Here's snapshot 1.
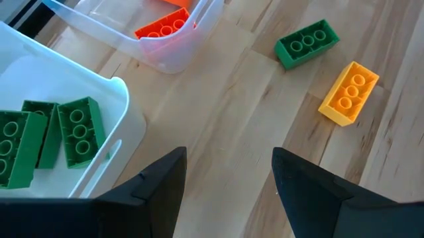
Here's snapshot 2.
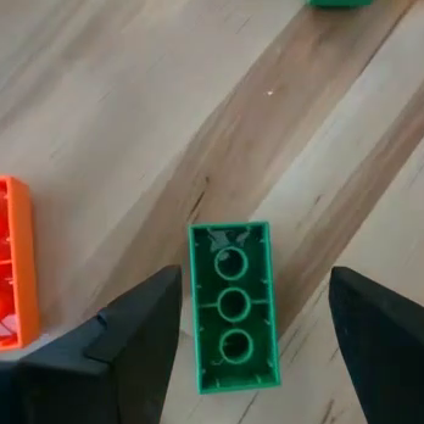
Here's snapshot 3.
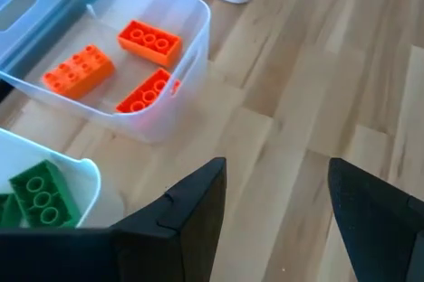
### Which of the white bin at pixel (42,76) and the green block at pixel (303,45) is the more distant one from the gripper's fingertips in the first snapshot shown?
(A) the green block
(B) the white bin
(B) the white bin

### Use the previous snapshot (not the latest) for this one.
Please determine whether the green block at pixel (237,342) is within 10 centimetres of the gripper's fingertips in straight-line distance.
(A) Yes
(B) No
(A) Yes

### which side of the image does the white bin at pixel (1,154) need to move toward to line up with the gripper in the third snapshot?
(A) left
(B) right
(B) right

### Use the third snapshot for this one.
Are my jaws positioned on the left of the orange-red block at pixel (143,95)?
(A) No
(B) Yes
(A) No

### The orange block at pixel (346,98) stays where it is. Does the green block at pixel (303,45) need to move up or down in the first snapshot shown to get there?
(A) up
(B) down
(B) down

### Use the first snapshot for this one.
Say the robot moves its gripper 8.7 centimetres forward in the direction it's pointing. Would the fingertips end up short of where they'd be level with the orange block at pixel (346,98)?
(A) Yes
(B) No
(A) Yes

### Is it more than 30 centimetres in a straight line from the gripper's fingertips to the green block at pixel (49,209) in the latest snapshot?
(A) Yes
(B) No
(B) No

